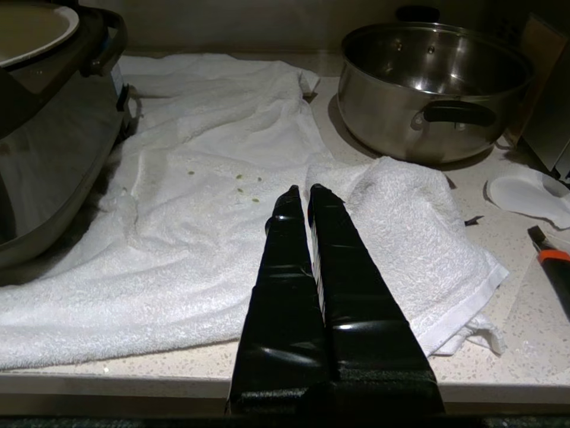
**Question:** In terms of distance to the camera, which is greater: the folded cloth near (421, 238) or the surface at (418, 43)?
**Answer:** the surface at (418, 43)

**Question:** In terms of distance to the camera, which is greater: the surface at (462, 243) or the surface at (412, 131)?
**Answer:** the surface at (412, 131)

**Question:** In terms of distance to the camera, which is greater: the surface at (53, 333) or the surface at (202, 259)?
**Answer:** the surface at (202, 259)

